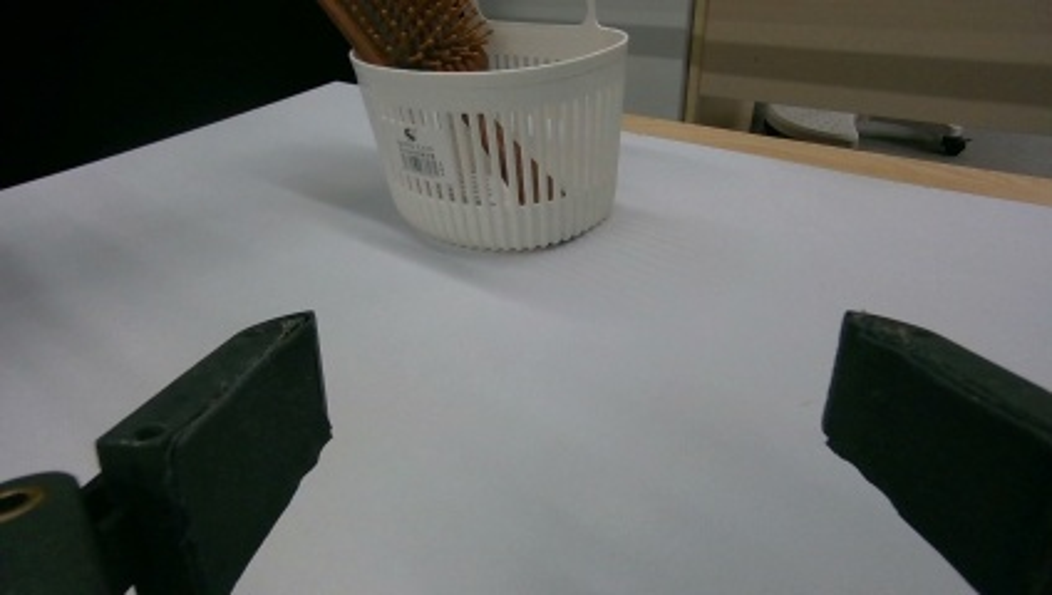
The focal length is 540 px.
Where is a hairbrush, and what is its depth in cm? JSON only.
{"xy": [415, 30], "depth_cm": 30.1}
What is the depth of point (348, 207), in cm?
37.4
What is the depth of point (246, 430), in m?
0.069
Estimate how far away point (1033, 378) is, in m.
0.208
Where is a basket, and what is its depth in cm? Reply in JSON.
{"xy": [497, 137], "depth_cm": 26.6}
